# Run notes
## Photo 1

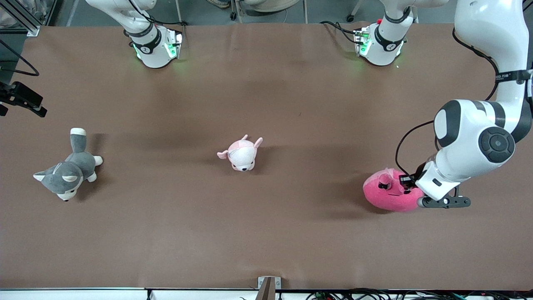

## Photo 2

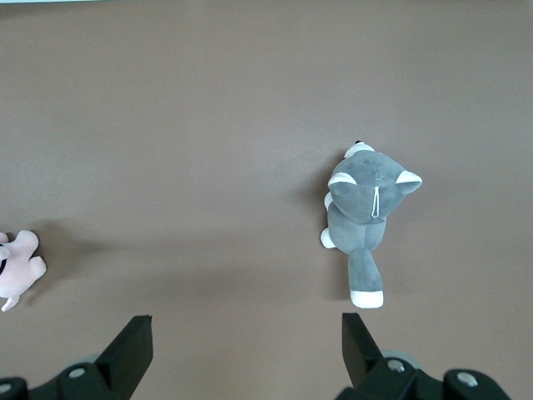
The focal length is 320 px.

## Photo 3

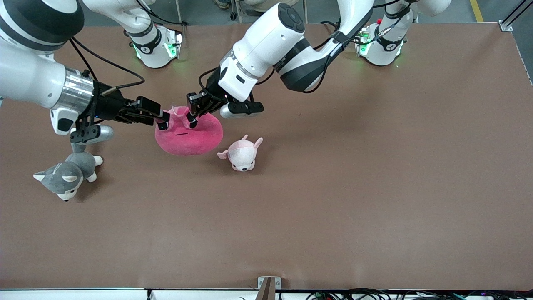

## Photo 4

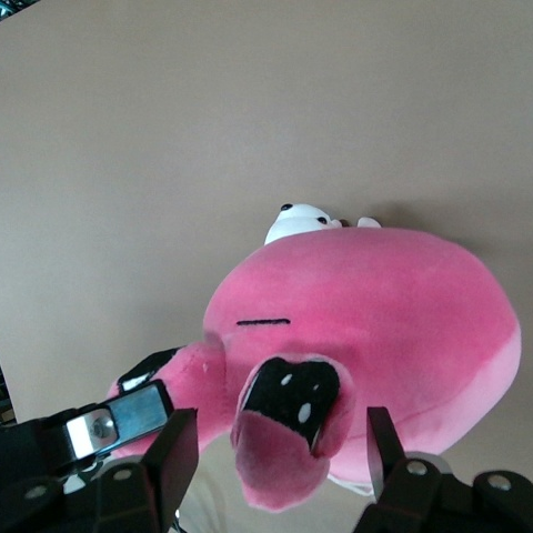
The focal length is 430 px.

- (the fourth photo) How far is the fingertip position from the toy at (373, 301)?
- 82 mm
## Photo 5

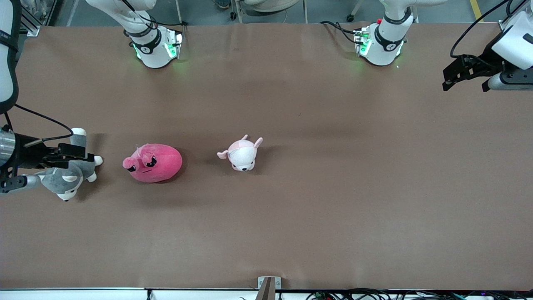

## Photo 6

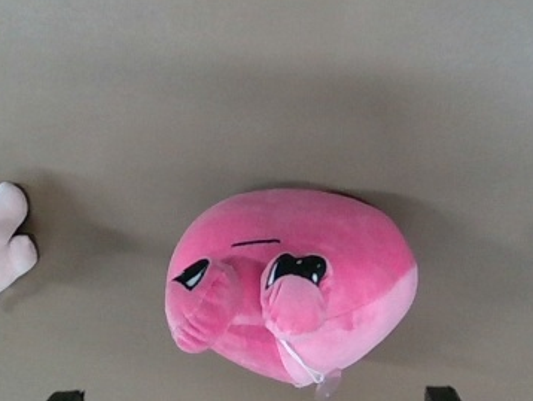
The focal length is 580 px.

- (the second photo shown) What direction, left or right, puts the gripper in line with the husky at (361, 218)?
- Right
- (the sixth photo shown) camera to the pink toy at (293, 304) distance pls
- 316 mm
